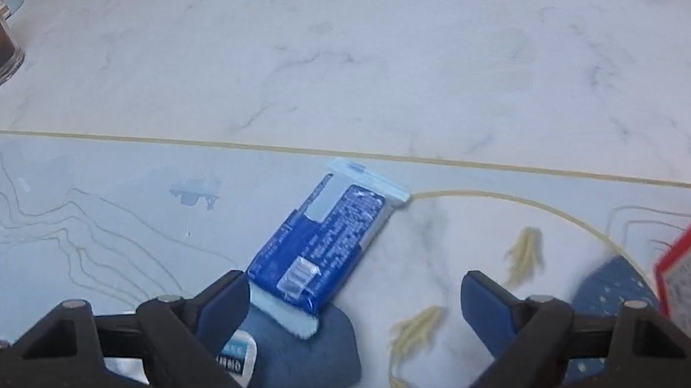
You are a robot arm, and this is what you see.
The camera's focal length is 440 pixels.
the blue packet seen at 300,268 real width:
0.043 metres
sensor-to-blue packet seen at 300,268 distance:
0.205 metres
